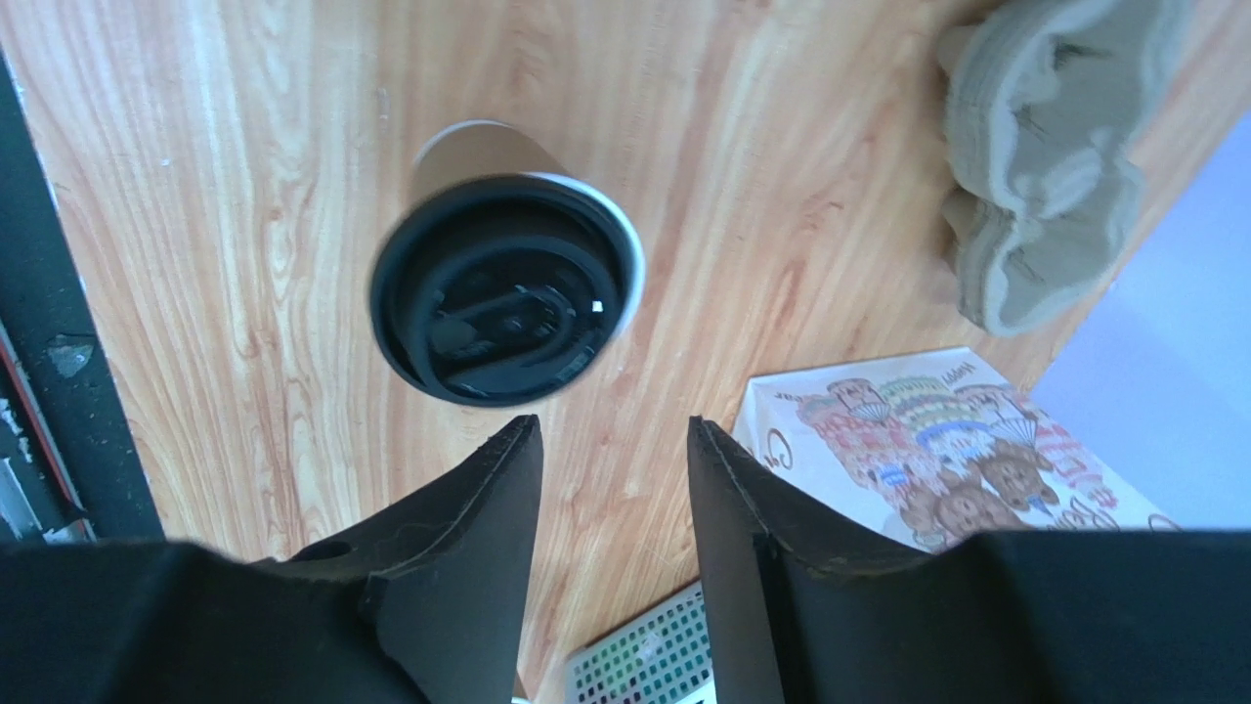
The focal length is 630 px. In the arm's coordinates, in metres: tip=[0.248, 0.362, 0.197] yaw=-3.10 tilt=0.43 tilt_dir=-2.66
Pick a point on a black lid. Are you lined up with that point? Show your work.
Black lid: pixel (496, 294)
Going straight down, the gripper lands at: (532, 275)
Offset right in the image ≈ -0.012 m
Offset up in the image ≈ -0.004 m
Image right, in the arm's axes = (cos(yaw), sin(yaw)) = (cos(-3.10), sin(-3.10)) = (-0.999, -0.042)
Image up, in the arm's axes = (-sin(yaw), cos(yaw)) = (0.042, -0.999)
Move = offset right × image right + offset up × image up = -0.012 × (-0.999, -0.042) + (-0.004) × (0.042, -0.999) = (0.012, 0.005) m
Target = tip + move = (0.248, 0.362) + (0.012, 0.005) = (0.260, 0.367) m
Length of the move = √(0.012² + 0.005²) = 0.013 m
Lined up (within 0.02 m)? 0.013 < 0.02, so yes
